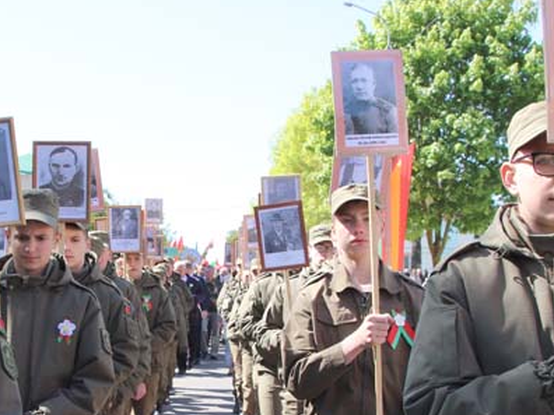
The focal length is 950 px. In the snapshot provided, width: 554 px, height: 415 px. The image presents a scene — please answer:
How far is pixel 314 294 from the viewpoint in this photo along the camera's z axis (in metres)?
5.43

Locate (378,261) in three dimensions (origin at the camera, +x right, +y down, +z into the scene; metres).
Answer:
(0.51, 0.28, 4.89)

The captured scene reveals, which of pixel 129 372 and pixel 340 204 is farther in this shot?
pixel 129 372

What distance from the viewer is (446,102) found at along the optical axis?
34.5 meters

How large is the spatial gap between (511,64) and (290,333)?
99.0 feet

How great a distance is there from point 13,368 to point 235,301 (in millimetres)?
13962

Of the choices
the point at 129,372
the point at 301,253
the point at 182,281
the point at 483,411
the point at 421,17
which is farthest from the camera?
the point at 421,17

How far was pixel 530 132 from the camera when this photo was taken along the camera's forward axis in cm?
327

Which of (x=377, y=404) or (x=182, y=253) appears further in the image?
(x=182, y=253)

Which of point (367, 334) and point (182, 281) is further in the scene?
point (182, 281)

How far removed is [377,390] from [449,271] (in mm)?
1628

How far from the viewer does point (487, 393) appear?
2902 millimetres

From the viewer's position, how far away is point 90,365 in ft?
15.9

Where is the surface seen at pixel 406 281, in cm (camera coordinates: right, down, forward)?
(73, 42, 547)

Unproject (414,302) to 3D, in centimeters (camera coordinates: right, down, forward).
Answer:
(76, 53, 530)

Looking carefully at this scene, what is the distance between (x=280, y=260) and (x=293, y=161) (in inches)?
2132

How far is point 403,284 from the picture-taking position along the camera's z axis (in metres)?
5.40

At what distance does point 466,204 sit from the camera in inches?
1373

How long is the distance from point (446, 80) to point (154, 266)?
20.2m

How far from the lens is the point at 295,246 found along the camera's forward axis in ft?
26.5

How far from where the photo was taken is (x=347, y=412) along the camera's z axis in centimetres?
493

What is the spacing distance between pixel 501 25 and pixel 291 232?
1102 inches

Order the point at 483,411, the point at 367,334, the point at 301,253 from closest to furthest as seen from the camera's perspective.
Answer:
the point at 483,411 → the point at 367,334 → the point at 301,253
